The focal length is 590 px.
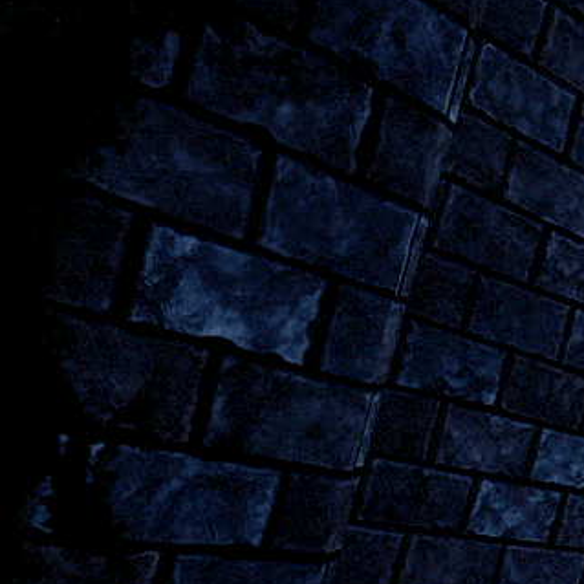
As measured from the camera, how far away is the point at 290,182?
1098 millimetres

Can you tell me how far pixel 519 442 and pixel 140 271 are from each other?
1256mm

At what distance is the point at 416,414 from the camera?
1548 mm

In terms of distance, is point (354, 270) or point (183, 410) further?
point (354, 270)

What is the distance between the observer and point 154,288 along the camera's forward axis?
1008mm

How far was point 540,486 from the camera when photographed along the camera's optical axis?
172cm

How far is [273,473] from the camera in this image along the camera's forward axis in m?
1.09

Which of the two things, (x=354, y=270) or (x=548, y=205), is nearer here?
(x=354, y=270)

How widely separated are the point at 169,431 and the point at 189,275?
27cm

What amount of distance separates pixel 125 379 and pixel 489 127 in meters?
1.18

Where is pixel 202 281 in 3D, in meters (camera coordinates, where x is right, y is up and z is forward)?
(-0.15, 0.01, 1.04)

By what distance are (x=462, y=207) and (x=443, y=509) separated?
0.84 metres

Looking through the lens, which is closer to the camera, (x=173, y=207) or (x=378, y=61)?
(x=173, y=207)

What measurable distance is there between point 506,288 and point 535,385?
32cm

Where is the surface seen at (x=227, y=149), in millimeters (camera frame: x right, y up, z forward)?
(-107, 235, 1054)

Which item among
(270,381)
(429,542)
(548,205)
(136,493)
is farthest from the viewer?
(548,205)

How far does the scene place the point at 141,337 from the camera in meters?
1.00

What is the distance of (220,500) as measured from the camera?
3.44ft

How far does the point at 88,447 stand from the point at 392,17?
0.95 metres

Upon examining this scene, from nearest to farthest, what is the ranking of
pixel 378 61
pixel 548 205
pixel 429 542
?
pixel 378 61 → pixel 429 542 → pixel 548 205

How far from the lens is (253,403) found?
1072 mm

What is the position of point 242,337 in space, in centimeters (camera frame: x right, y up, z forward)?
(-9, -9, 106)

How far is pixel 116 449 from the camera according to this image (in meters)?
0.98
